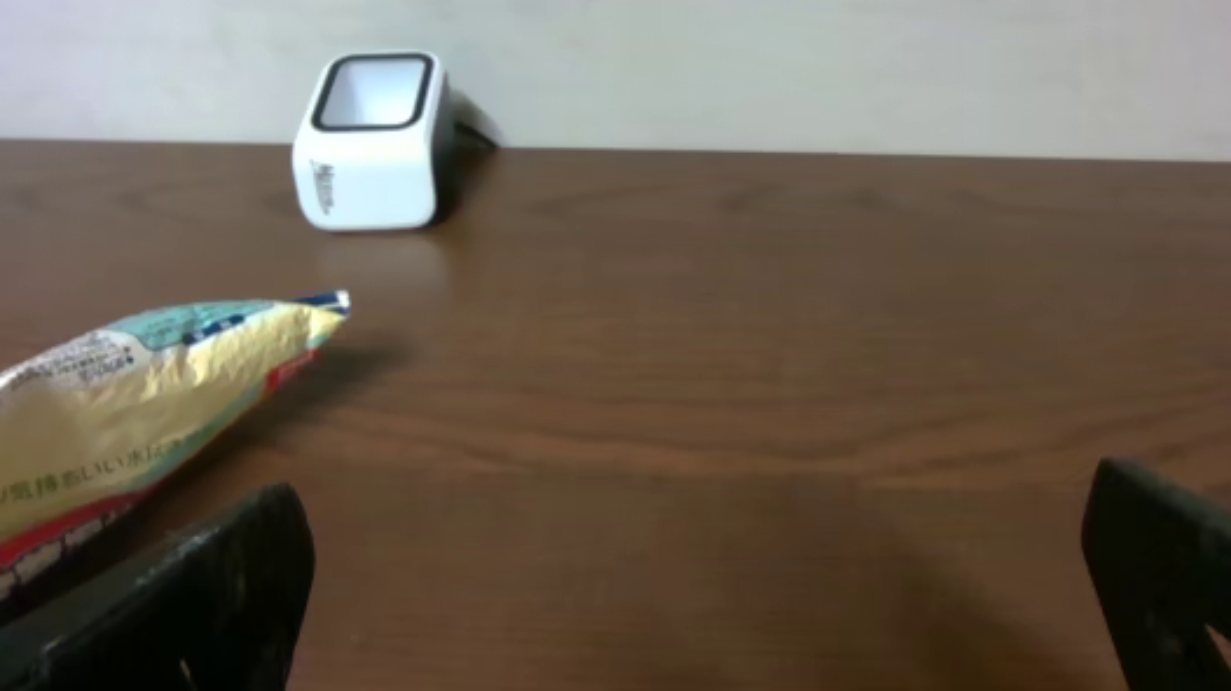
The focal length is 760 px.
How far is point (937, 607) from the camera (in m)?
0.261
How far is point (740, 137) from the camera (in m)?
0.601
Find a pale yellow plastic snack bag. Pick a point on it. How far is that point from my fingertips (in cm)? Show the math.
Where the fingertips would meet: pixel (679, 545), depth ≈ 9.5 cm
Pale yellow plastic snack bag: pixel (71, 432), depth ≈ 25.0 cm
Ahead = object depth − fingertip depth = 25.0 − 9.5 = 15.5 cm
Right of the fingertips ≈ -20.3 cm
Down from the fingertips ≈ 2.0 cm
Straight-line distance = √(ahead² + right² + down²) = √(15.5² + (-20.3)² + 2.0²) = 25.6 cm
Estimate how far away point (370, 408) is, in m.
0.352
